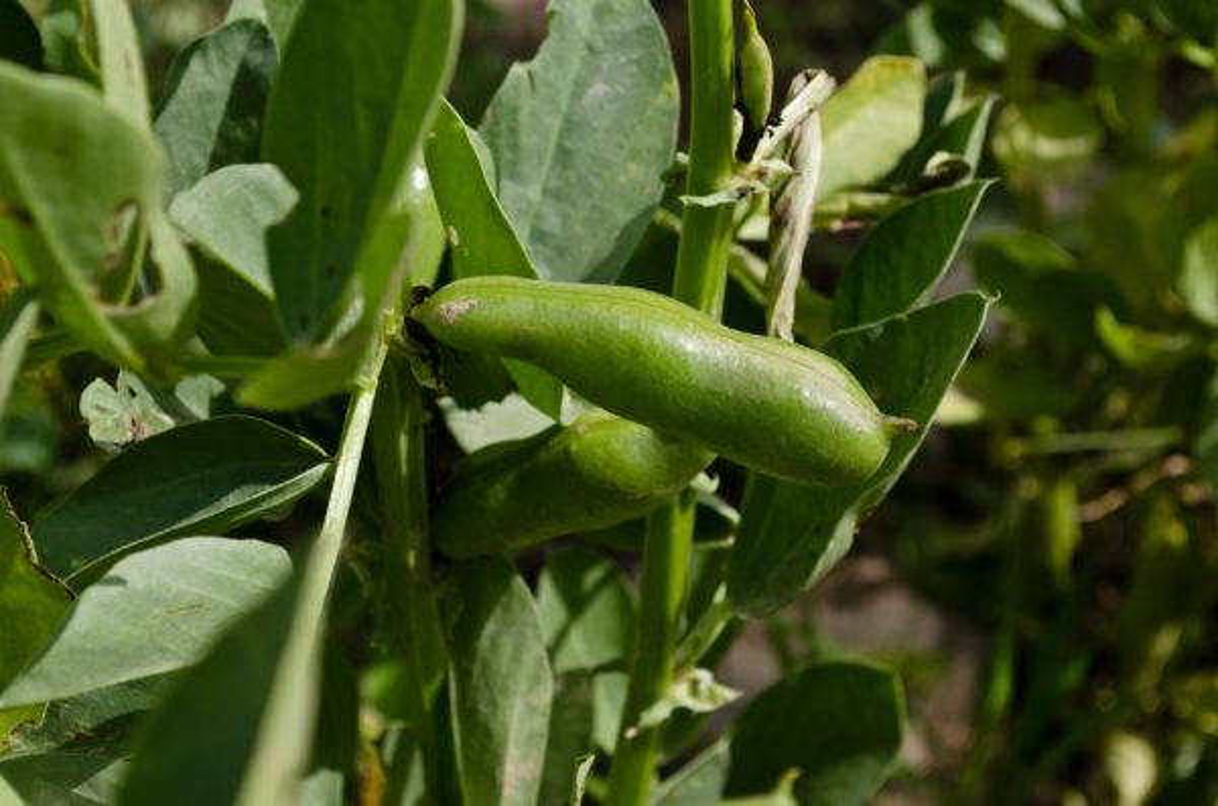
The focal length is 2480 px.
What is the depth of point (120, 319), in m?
0.43
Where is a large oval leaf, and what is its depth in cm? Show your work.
Pixel: (179, 490)
Edge pixels: (35, 543), (311, 443)
Size in the image = sqrt((311 - 35)**2 + (543 - 443)**2) = 294 px
Real size ~ 6.1 cm
Distance from the camera = focal length * real size / size in the image = 2480 * 6.1 / 294 = 51.5 cm
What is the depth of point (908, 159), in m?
0.64
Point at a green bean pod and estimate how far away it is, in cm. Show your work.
Pixel: (674, 374)
Edge pixels: (435, 293), (886, 443)
Size in the image = sqrt((886 - 435)**2 + (443 - 293)**2) = 475 px
Real size ~ 9.3 cm
Distance from the camera = focal length * real size / size in the image = 2480 * 9.3 / 475 = 48.6 cm
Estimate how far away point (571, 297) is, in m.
0.49
